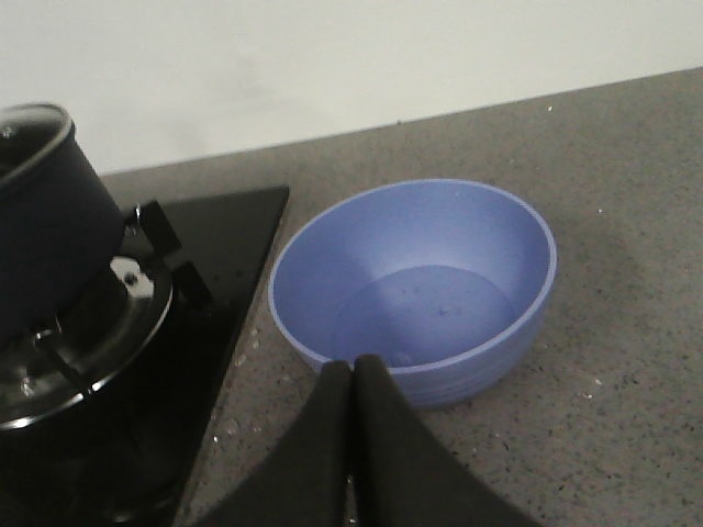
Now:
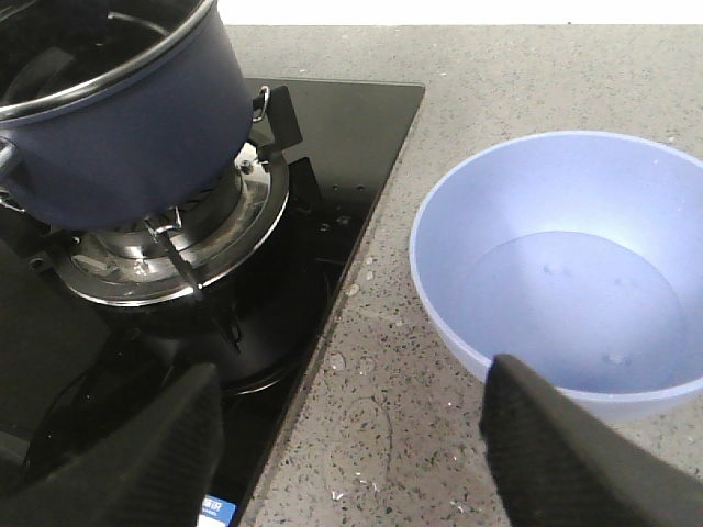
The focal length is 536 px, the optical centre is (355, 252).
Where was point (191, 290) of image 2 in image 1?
[81, 396]
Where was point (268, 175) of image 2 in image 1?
[152, 281]
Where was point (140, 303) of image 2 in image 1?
[28, 421]
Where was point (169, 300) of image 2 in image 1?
[59, 411]
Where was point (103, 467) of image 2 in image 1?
on the gripper
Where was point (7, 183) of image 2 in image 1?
out of view
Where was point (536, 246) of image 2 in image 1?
[391, 284]
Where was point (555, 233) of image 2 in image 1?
[403, 269]
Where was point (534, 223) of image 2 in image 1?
[384, 265]
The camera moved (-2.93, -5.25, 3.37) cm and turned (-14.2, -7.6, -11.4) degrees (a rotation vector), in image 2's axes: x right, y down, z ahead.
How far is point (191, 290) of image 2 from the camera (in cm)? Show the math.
Match in image 1: (81, 396)
Lens distortion: small
With the camera's turn undone = (81, 396) rotated by (14.2, 7.6, 11.4) degrees = (162, 211)
Parallax in y = 211 - 290 = -79 px
Pixels from centre = 211 - 252 = -41 px
Depth = (focal length * move down - pixels from centre * move ahead) / parallax = (536 * (-5.25) - (-41) * 3.37) / (-79) = (-2814 - (-138.17)) / (-79) = -2675.83 / (-79) = 33.9 cm
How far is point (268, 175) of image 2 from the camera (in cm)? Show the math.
Match in image 1: (152, 281)
Lens distortion: small
With the camera's turn undone = (152, 281) rotated by (14.2, 7.6, 11.4) degrees = (237, 115)
Parallax in y = 115 - 175 = -60 px
Pixels from centre = 115 - 252 = -137 px
Depth = (focal length * move down - pixels from centre * move ahead) / parallax = (536 * (-5.25) - (-137) * 3.37) / (-60) = (-2814 - (-461.69)) / (-60) = -2352.31 / (-60) = 39.2 cm
